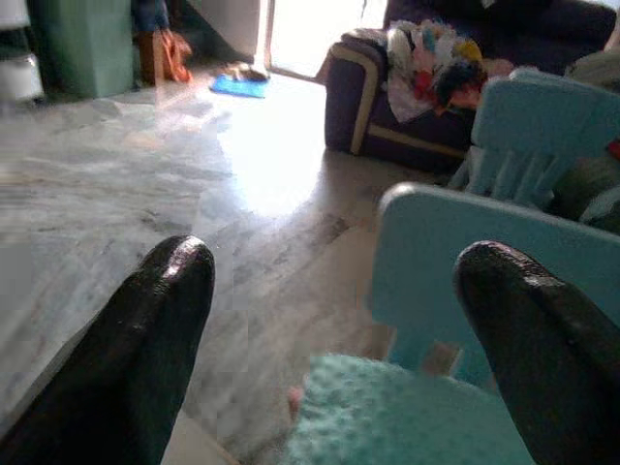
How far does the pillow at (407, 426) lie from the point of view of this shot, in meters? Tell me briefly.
The camera sees the pillow at (407, 426) at a depth of 0.427 m.
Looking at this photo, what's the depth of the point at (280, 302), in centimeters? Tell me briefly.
The point at (280, 302) has a depth from the camera of 119.2 cm.
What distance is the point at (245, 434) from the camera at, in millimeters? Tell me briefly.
The point at (245, 434) appears at a camera distance of 873 mm.
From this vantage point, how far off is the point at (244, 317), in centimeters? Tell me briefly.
Measured from the camera, the point at (244, 317) is 112.5 cm away.
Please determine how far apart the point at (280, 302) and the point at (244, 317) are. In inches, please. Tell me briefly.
The estimated distance from the point at (244, 317) to the point at (280, 302) is 4.8 in.
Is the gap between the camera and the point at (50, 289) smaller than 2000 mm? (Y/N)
Y
